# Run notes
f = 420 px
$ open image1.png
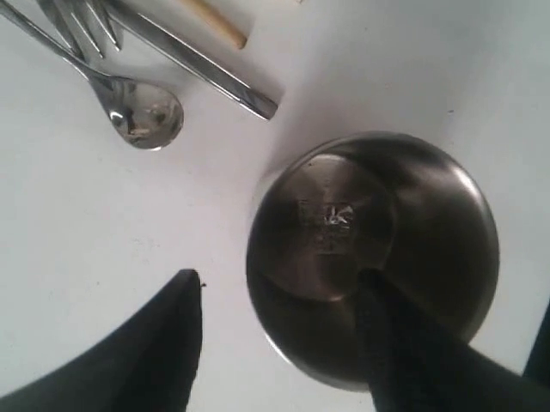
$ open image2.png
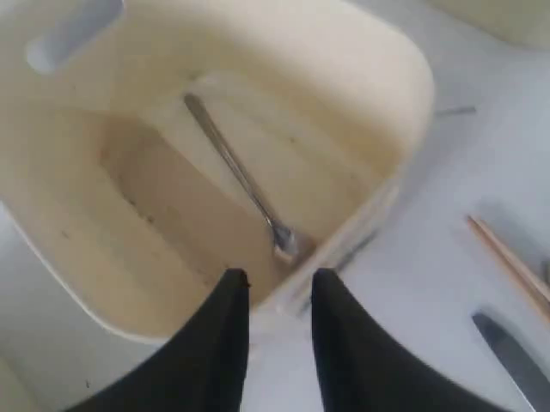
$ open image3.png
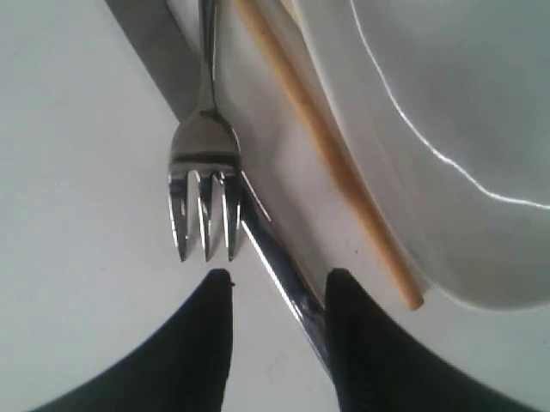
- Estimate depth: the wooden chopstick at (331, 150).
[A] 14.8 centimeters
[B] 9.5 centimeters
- A
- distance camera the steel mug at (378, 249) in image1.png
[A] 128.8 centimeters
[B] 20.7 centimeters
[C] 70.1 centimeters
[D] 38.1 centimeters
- B
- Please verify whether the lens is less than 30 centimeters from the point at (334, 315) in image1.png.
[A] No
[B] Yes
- B
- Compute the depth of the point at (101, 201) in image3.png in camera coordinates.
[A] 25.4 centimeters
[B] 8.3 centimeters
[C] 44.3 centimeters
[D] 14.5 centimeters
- D
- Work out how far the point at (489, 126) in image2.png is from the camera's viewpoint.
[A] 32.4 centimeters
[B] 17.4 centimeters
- A
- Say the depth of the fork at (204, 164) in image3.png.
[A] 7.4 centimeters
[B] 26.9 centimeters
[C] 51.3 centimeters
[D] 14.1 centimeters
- D
